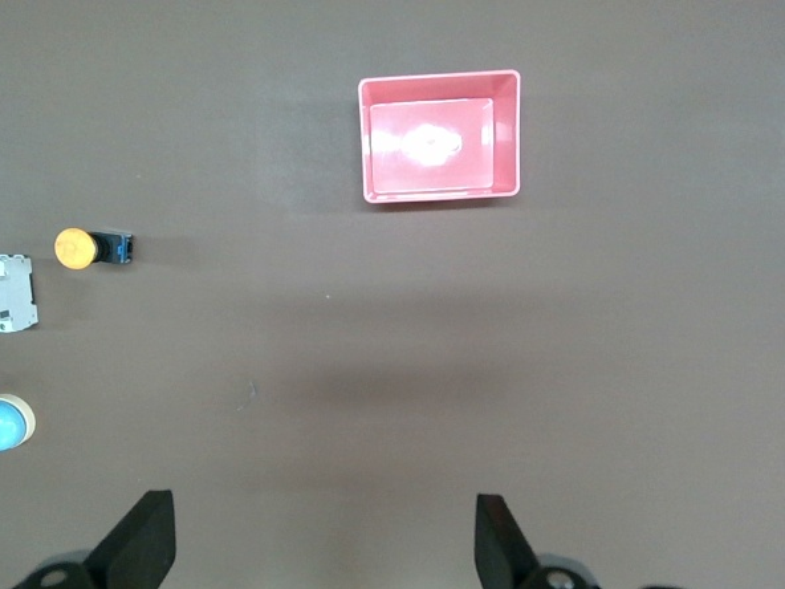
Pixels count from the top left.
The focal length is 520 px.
> What planar nudge makes the fingers point straight at the yellow button in inches? Round it. Tell me briefly.
10 inches left and 4 inches up, then it's aligned.
> How far ahead along the tool axis is the yellow button from the TCP in inches? Round it. Tell me briefly.
Looks like 13 inches.
